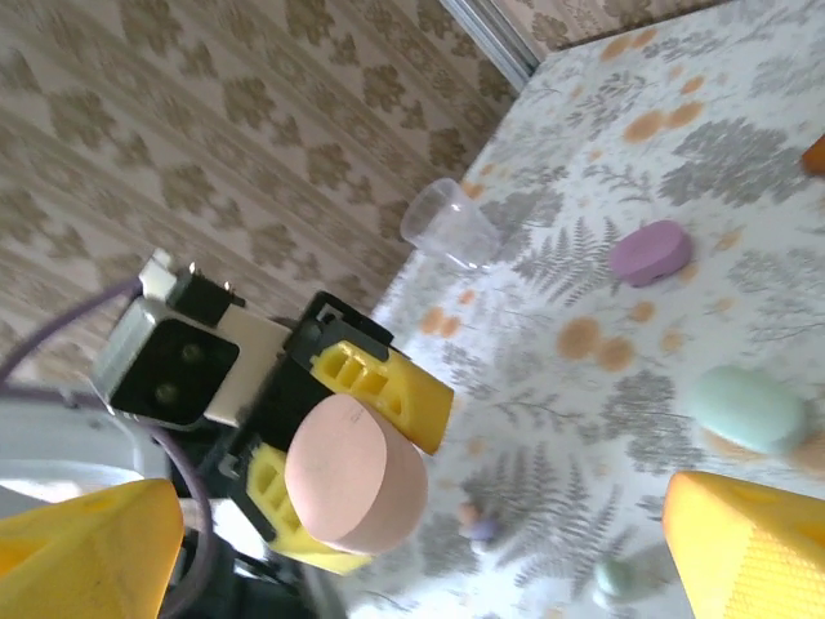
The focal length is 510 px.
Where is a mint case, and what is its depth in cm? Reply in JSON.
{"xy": [748, 406], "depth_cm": 27.5}
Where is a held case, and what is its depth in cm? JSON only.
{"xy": [355, 471], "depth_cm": 15.3}
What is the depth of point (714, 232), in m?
0.38
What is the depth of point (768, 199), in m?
0.36
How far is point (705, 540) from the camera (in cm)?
8.2
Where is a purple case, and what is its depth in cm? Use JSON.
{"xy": [647, 252], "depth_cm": 38.6}
